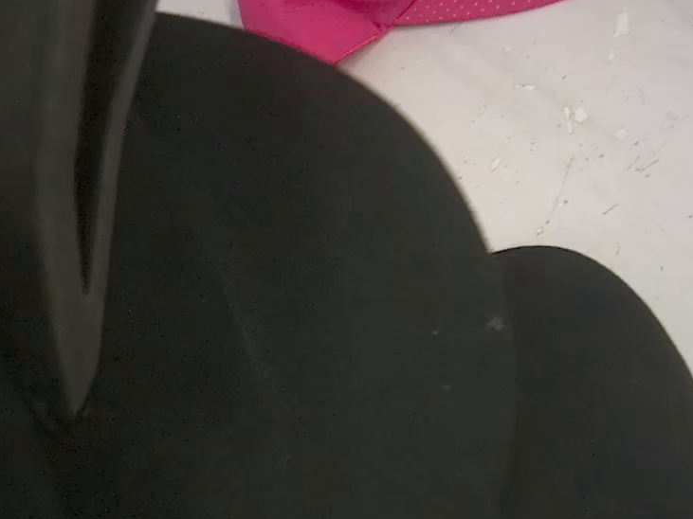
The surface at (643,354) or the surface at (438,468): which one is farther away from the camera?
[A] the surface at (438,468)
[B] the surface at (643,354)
[B] the surface at (643,354)

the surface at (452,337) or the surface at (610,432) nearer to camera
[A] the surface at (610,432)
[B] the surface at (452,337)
[B] the surface at (452,337)

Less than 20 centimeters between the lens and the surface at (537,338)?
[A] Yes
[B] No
[B] No

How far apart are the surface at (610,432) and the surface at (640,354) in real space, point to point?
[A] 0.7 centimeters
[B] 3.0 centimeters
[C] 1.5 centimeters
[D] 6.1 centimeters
[B] 3.0 centimeters

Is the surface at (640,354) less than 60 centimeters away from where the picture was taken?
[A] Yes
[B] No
[A] Yes

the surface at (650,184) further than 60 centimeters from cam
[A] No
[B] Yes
[A] No

